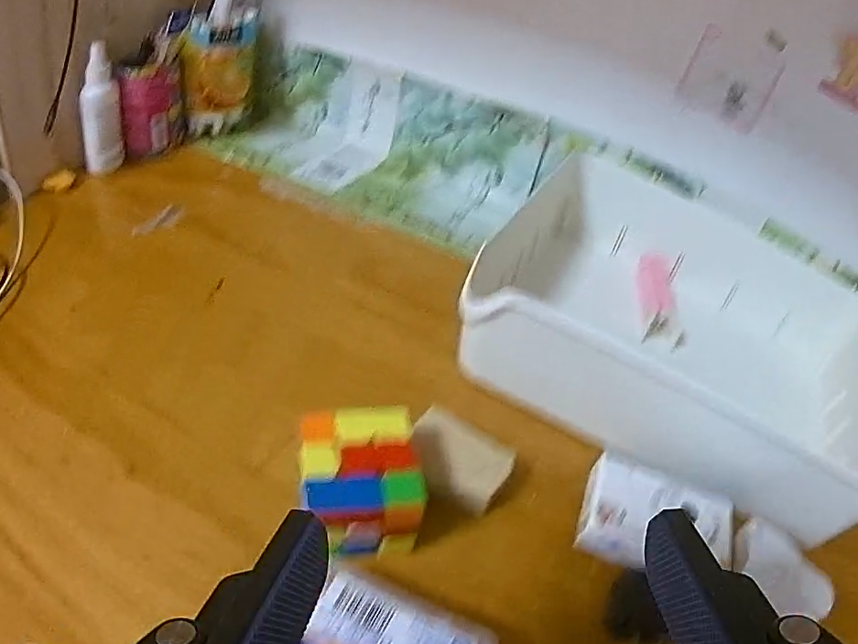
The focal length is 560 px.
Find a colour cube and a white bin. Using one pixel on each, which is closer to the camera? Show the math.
Colour cube: at (363, 476), depth ≈ 24.7 cm
White bin: at (673, 394), depth ≈ 30.1 cm
Comparison: 24.7 < 30.1
Answer: colour cube
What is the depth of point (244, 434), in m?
0.306
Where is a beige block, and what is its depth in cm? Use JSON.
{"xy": [467, 463], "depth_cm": 30.0}
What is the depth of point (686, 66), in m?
0.391
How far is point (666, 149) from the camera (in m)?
0.444
